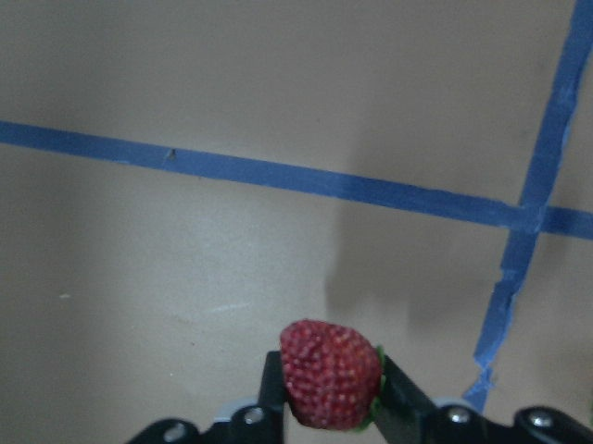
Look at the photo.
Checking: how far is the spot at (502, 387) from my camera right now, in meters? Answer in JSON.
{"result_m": 0.172}
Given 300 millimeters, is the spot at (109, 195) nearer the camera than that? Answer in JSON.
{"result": true}
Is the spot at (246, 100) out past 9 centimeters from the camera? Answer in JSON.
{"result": true}
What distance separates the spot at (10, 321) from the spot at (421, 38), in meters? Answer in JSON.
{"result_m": 0.224}
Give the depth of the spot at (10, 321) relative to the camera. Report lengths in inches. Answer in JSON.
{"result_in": 8.3}
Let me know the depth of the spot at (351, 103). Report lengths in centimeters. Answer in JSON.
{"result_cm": 15.5}
